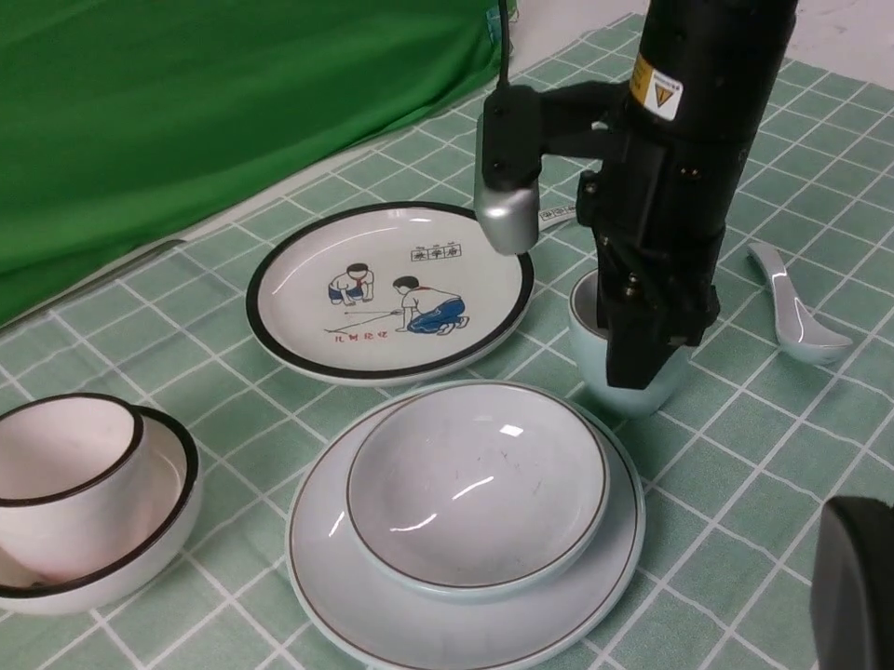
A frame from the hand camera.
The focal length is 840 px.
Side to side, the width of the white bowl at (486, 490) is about 5.5 inches.
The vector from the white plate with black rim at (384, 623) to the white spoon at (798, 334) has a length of 12.0 inches.
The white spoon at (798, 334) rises 0.7 inches from the tabletop.
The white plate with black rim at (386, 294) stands 0.8 inches high.
